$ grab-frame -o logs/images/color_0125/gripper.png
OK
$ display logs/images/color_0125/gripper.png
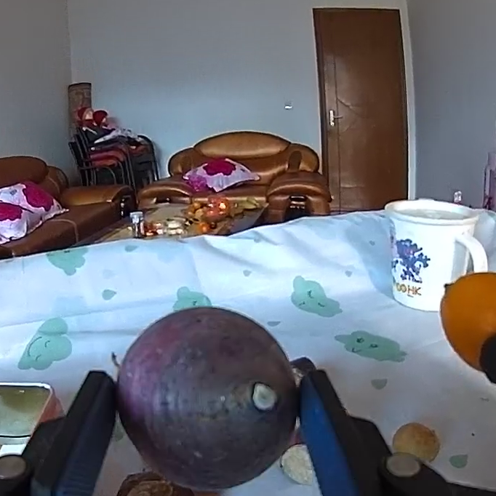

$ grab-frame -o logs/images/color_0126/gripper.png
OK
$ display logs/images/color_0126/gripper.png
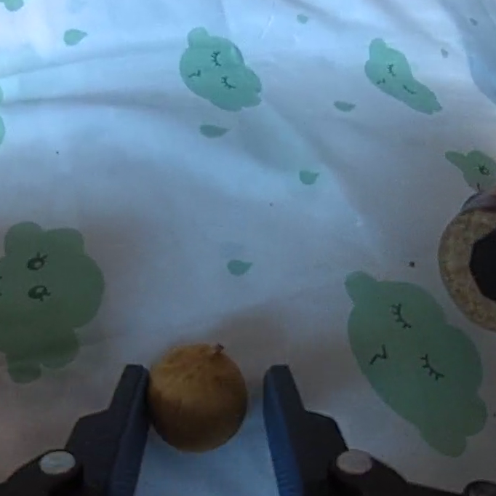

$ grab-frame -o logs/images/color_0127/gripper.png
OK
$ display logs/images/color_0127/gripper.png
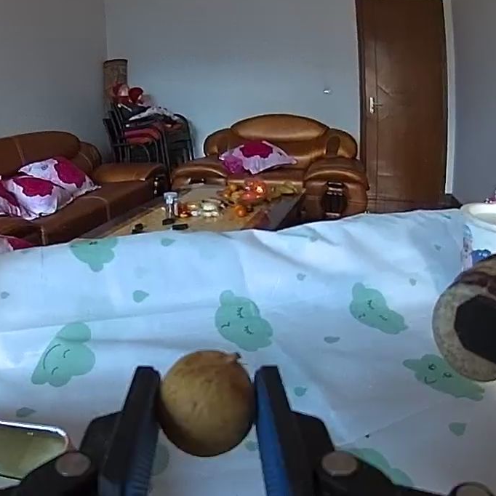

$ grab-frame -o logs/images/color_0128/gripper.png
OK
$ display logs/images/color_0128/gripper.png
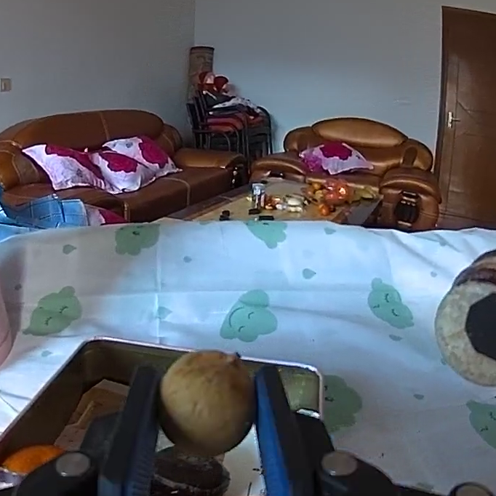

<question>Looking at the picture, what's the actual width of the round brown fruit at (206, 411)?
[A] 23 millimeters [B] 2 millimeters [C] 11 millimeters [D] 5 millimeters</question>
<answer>A</answer>
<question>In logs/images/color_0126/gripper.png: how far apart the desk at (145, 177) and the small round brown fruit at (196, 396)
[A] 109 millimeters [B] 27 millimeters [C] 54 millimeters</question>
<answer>A</answer>
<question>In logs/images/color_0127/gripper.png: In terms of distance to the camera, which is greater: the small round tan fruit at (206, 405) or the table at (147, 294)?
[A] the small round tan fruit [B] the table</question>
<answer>B</answer>
